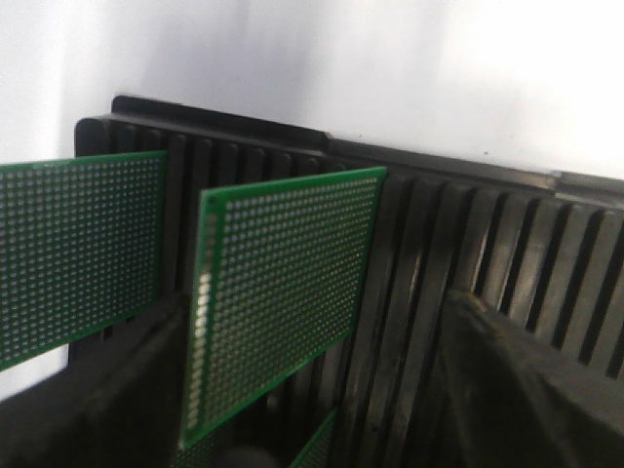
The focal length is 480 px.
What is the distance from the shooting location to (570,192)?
16.3cm

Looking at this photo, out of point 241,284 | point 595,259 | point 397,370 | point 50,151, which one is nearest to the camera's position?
point 241,284

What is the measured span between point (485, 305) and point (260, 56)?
13.6cm

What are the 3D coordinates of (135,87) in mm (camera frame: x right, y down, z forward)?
(-77, -54, 207)

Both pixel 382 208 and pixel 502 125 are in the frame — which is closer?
pixel 382 208

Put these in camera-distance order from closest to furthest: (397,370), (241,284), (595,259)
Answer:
(241,284), (595,259), (397,370)

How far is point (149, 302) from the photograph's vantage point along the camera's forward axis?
18.1 cm

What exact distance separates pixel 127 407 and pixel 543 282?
0.13 m

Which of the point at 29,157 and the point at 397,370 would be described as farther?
the point at 29,157

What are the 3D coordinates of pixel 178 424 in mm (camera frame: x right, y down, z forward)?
(-29, 45, 103)

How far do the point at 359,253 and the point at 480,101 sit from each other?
0.08 metres

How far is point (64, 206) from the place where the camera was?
141 mm

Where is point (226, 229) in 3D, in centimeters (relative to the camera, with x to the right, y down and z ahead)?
(-1.9, 0.4, 10.3)

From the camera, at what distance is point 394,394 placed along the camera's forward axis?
174 millimetres

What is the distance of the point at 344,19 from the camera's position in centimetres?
18.7

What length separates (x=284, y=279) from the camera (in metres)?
0.13

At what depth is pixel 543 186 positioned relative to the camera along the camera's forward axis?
17.2 cm

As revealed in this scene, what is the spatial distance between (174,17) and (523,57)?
13.9 centimetres

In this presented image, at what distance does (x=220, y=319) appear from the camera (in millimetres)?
109

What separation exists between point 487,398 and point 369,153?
0.11 m

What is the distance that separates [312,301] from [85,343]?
0.11 m

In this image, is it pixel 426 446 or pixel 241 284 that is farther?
pixel 426 446

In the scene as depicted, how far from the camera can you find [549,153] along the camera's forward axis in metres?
0.18
